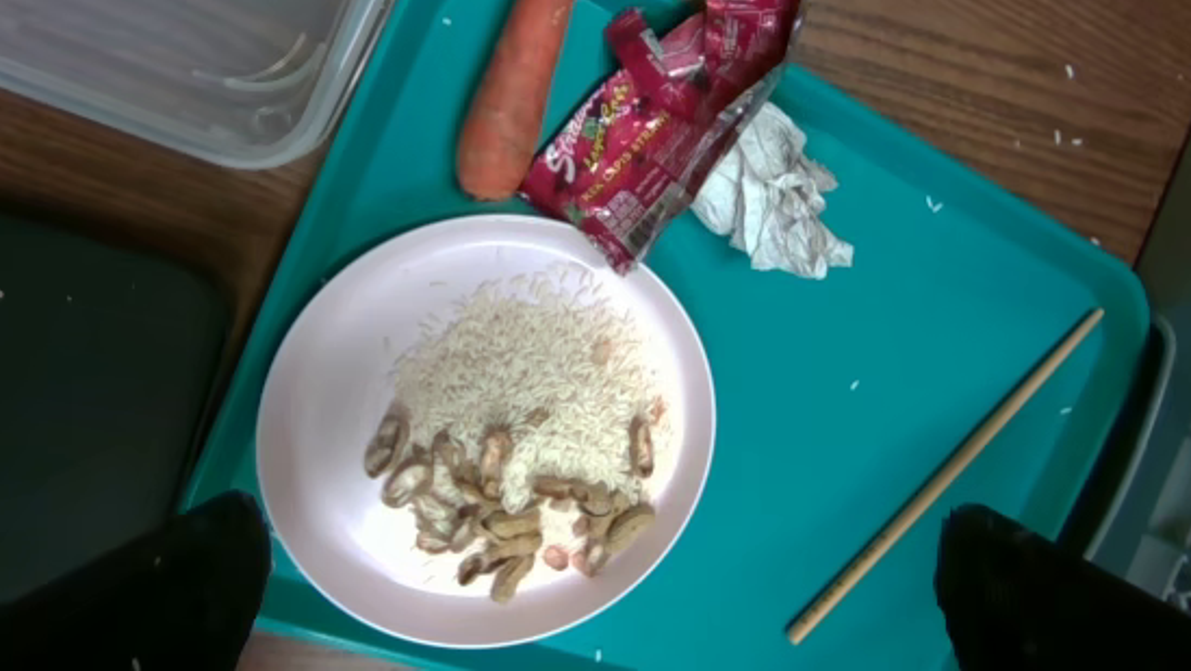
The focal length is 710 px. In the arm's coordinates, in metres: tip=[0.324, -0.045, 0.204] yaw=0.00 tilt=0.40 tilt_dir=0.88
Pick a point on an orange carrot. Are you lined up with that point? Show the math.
Orange carrot: at (500, 135)
Spot straight below the gripper: (473, 291)
Error right in the picture ~ 0.009 m
Error up in the picture ~ 0.062 m
Picture right, in the arm's axes = (cos(yaw), sin(yaw)) = (cos(0.00), sin(0.00)) = (1.000, 0.000)
Picture up, in the arm's axes = (-sin(yaw), cos(yaw)) = (0.000, 1.000)
Move = error right * picture right + error up * picture up = 0.009 * (1.000, 0.000) + 0.062 * (0.000, 1.000) = (0.009, 0.062) m
New position = tip + move = (0.324, -0.045) + (0.009, 0.062) = (0.333, 0.017) m
Length of the move = sqrt(0.009**2 + 0.062**2) = 0.063 m
Lined up (within 0.02 m)? 0.063 >= 0.02, so no
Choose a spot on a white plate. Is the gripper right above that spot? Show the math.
White plate: at (398, 287)
Spot straight below the gripper: (473, 291)
Error right in the picture ~ -0.029 m
Error up in the picture ~ 0.003 m
Picture right, in the arm's axes = (cos(yaw), sin(yaw)) = (cos(0.00), sin(0.00)) = (1.000, 0.000)
Picture up, in the arm's axes = (-sin(yaw), cos(yaw)) = (0.000, 1.000)
Move = error right * picture right + error up * picture up = -0.029 * (1.000, 0.000) + 0.003 * (0.000, 1.000) = (-0.029, 0.003) m
New position = tip + move = (0.324, -0.045) + (-0.029, 0.003) = (0.295, -0.042) m
Length of the move = sqrt((-0.029)**2 + 0.003**2) = 0.029 m
Lined up (within 0.02 m)? 0.029 >= 0.02, so no
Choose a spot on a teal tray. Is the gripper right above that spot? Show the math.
Teal tray: at (929, 324)
Spot straight below the gripper: (473, 291)
Error right in the picture ~ 0.228 m
Error up in the picture ~ -0.025 m
Picture right, in the arm's axes = (cos(yaw), sin(yaw)) = (cos(0.00), sin(0.00)) = (1.000, 0.000)
Picture up, in the arm's axes = (-sin(yaw), cos(yaw)) = (0.000, 1.000)
Move = error right * picture right + error up * picture up = 0.228 * (1.000, 0.000) + (-0.025) * (0.000, 1.000) = (0.228, -0.025) m
New position = tip + move = (0.324, -0.045) + (0.228, -0.025) = (0.552, -0.070) m
Length of the move = sqrt(0.228**2 + (-0.025)**2) = 0.229 m
Lined up (within 0.02 m)? 0.229 >= 0.02, so no
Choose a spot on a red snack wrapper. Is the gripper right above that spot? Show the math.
Red snack wrapper: at (619, 172)
Spot straight below the gripper: (473, 291)
Error right in the picture ~ 0.058 m
Error up in the picture ~ 0.049 m
Picture right, in the arm's axes = (cos(yaw), sin(yaw)) = (cos(0.00), sin(0.00)) = (1.000, 0.000)
Picture up, in the arm's axes = (-sin(yaw), cos(yaw)) = (0.000, 1.000)
Move = error right * picture right + error up * picture up = 0.058 * (1.000, 0.000) + 0.049 * (0.000, 1.000) = (0.058, 0.049) m
New position = tip + move = (0.324, -0.045) + (0.058, 0.049) = (0.382, 0.004) m
Length of the move = sqrt(0.058**2 + 0.049**2) = 0.076 m
Lined up (within 0.02 m)? 0.076 >= 0.02, so no
